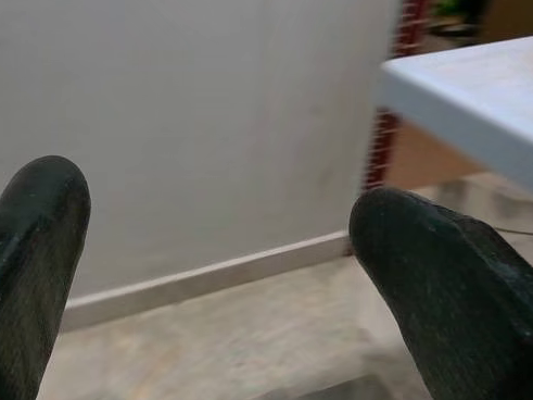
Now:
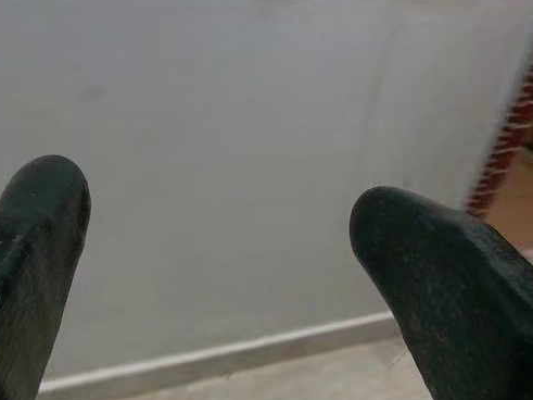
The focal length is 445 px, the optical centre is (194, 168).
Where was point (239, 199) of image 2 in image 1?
[148, 136]
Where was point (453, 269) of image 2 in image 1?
on the gripper
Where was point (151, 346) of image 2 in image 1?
[99, 278]
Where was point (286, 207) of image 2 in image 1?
[195, 140]
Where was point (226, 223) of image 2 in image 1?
[141, 159]
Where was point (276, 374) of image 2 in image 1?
[223, 298]
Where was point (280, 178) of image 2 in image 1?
[183, 114]
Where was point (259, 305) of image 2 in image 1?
[194, 235]
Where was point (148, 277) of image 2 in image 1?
hidden
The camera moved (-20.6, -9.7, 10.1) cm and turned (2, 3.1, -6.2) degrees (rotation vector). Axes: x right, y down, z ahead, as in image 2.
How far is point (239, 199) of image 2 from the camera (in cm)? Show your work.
Match in image 1: (148, 136)
Lens distortion: small
Without the rotation = (148, 136) rotated by (-2, -3.1, 6.2) degrees = (127, 145)
Shift in x = 127 - 239 = -112 px
Pixels from centre = 127 - 194 = -67 px
Depth = (focal length · move right - pixels from centre · move ahead) / shift = (445 · (-20.6) - (-67) · 10.1) / (-112) = (-9167 - (-676.7)) / (-112) = -8490.3 / (-112) = 75.8 cm
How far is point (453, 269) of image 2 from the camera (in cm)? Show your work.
Match in image 1: it moves with the camera, so can't triangulate
Depth by eye ≈ 7.0 cm
